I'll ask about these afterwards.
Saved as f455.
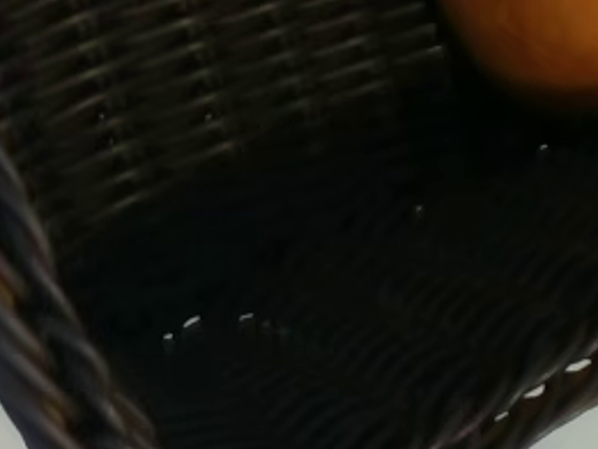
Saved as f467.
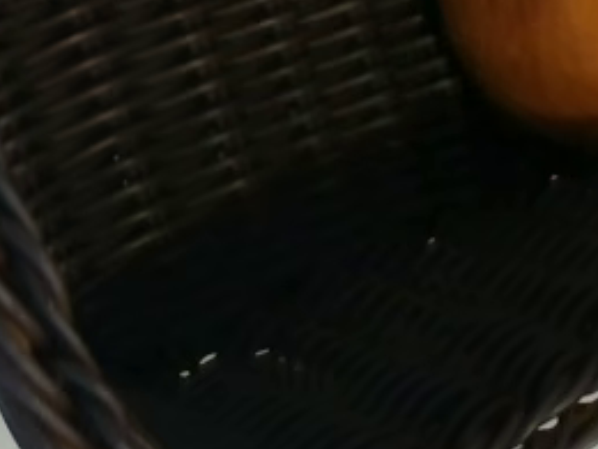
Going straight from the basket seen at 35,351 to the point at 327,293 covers thirteen centimetres.
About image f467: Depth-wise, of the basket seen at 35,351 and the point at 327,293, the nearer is the basket seen at 35,351.
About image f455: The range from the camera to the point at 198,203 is thirty centimetres.
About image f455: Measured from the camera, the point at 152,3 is thirty centimetres away.
